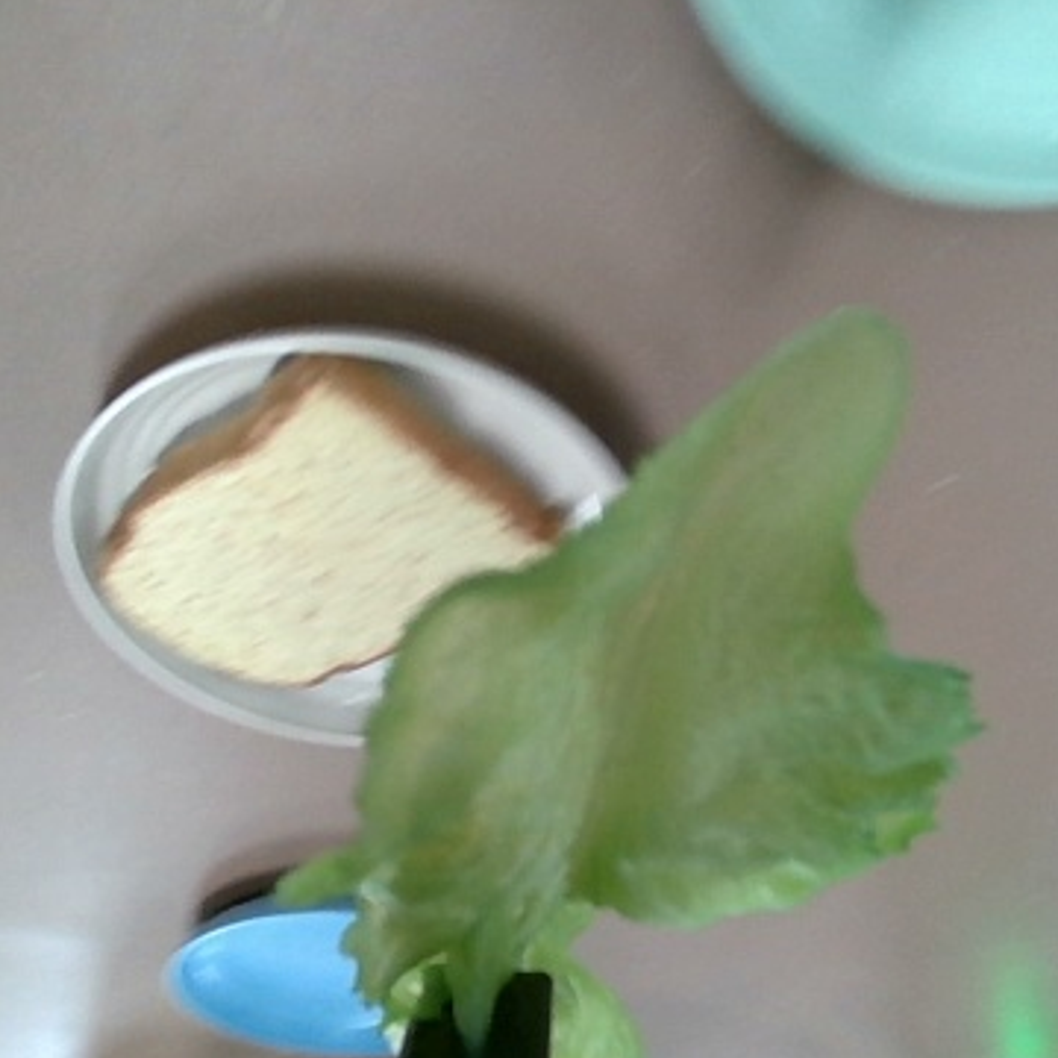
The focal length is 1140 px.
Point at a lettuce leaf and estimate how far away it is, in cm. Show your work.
Pixel: (659, 724)
Opposite edges: (541, 559), (825, 885)
Span in pixels = √((825 − 541)² + (885 − 559)²) = 432 px
Real span ≈ 5.7 cm
Distance from the camera = focal length × real span ÷ span in pixels = 1140 × 5.7 ÷ 432 = 15.0 cm
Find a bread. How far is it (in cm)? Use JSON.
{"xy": [280, 548], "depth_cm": 37.6}
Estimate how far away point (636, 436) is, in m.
0.378
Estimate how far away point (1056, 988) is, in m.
0.727
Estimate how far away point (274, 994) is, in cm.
68.6
